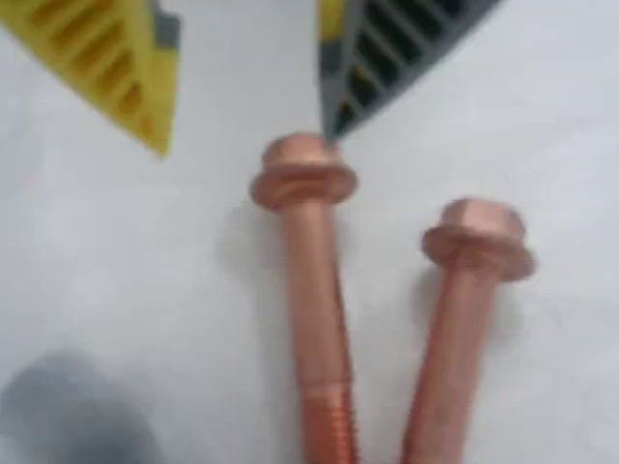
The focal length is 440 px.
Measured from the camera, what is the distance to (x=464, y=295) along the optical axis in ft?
0.539

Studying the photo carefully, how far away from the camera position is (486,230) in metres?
0.150

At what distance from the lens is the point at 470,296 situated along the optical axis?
0.164m
